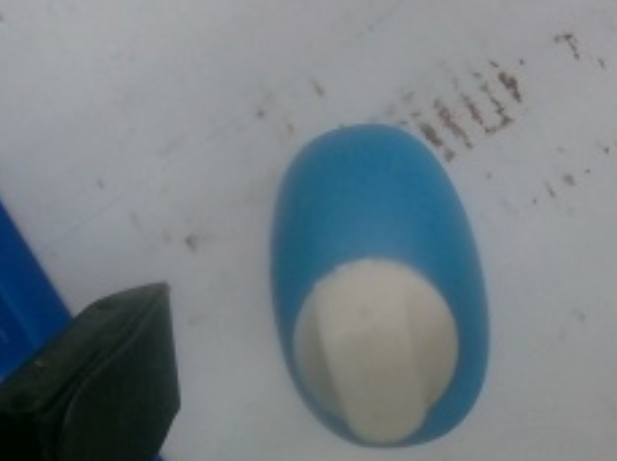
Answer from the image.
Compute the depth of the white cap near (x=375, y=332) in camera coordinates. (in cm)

Estimated at 10.9 cm.

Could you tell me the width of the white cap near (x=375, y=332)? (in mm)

About 31 mm, judging by the image.

